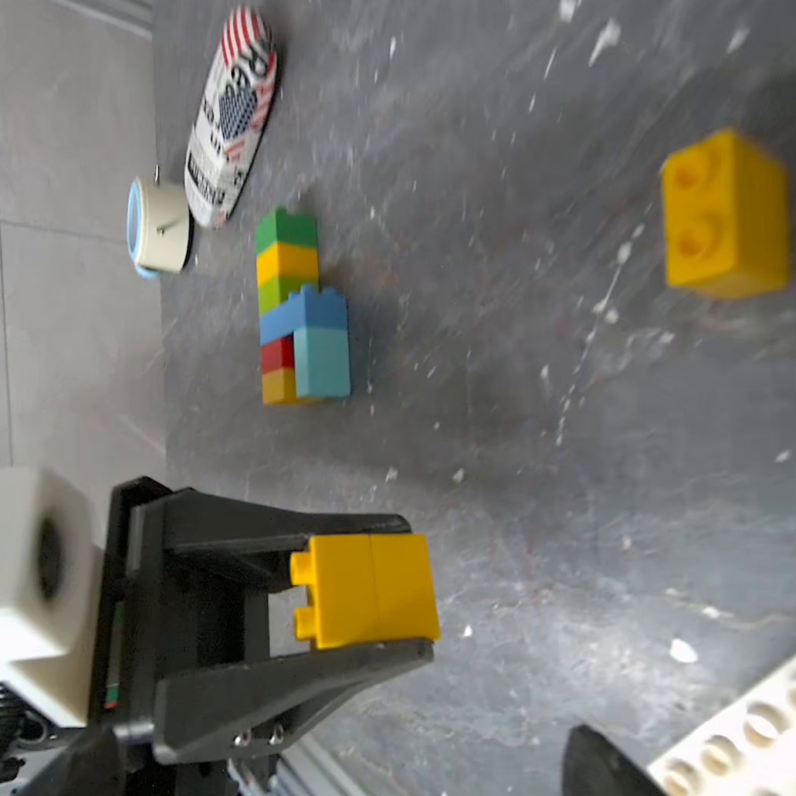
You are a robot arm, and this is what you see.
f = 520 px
Input: Project the fingertip-to-yellow brick vector onto the approach axis: how long is it? Round it.
Output: roughly 6cm
